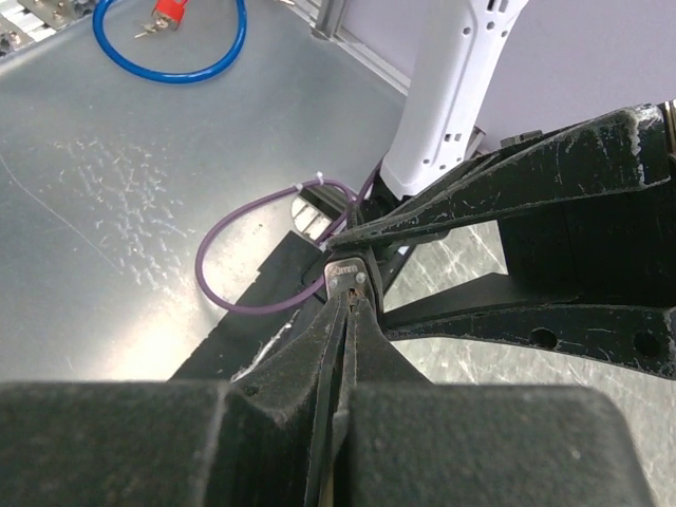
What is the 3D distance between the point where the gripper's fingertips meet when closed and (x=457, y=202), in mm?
53

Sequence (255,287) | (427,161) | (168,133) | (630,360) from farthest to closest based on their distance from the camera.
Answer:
(168,133), (255,287), (427,161), (630,360)

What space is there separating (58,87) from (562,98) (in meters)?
0.63

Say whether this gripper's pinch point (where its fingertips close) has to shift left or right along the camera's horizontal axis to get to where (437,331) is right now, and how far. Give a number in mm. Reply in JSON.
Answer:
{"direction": "right", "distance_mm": 34}

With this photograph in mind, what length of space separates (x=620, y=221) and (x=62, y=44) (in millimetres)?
646

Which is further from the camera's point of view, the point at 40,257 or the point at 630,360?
the point at 40,257

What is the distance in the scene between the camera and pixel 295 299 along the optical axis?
1.493 ft

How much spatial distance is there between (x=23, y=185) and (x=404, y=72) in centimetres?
52.4

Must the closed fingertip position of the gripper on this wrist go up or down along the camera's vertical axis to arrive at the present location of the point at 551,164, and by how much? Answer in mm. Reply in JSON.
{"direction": "up", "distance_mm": 45}

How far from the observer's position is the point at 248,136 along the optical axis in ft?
1.91

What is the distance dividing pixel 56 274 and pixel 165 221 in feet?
0.37

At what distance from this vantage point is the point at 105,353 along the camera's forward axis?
0.44m

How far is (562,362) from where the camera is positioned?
22.74 inches

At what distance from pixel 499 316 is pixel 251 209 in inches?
16.61

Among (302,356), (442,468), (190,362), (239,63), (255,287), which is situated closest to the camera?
(442,468)

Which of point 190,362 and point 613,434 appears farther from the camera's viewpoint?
point 190,362

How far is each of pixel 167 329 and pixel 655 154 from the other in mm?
440

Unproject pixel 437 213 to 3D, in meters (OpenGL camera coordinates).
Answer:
(0.036, 0.014, -0.162)

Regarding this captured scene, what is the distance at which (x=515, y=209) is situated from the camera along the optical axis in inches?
5.72

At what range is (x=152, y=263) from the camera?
484mm

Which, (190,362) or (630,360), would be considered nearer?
(630,360)

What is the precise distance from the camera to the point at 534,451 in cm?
3.0

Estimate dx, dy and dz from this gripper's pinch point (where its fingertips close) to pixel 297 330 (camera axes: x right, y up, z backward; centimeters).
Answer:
(-4.7, -6.4, -34.8)

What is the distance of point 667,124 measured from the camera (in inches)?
4.63

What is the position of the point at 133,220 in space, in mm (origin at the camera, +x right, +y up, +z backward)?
(-216, 35, -498)

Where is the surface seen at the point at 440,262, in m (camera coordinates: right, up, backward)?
(0.135, -0.012, -0.590)

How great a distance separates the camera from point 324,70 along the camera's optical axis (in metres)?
0.67
